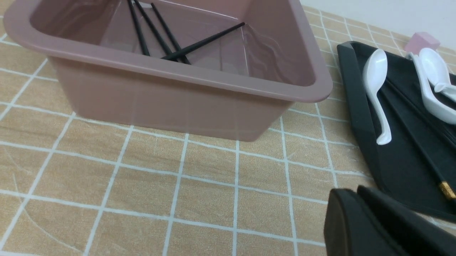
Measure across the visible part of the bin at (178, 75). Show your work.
Actual span ~ 19.9 cm
Edges: (56, 70), (327, 70)
Apparent span = 327 - 56 = 271 px
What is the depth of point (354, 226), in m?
0.092
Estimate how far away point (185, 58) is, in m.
0.361
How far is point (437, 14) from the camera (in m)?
0.584
